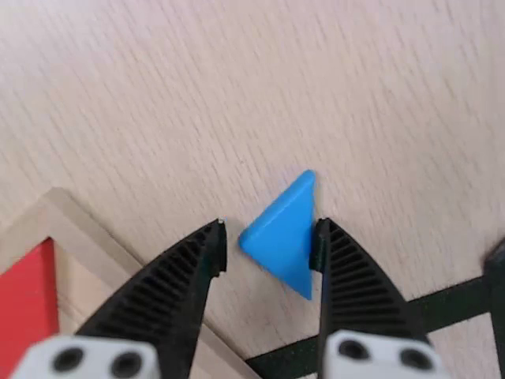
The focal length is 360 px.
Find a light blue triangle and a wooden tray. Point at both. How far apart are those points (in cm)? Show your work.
Light blue triangle: pixel (282, 233), depth ≈ 12.4 cm
Wooden tray: pixel (75, 219), depth ≈ 12.0 cm
Offset in the image plane ≈ 7.0 cm
Depth offset = 12.4 − 12.0 = 0.4 cm
Straight-line distance = √(offset in the image plane² + depth offset²) = √(7.0² + 0.4²) = 7.0 cm
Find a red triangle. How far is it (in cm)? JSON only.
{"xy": [28, 297], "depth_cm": 12.4}
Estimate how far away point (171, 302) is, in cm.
9.1
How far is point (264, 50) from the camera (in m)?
0.11
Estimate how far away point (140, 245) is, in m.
0.13
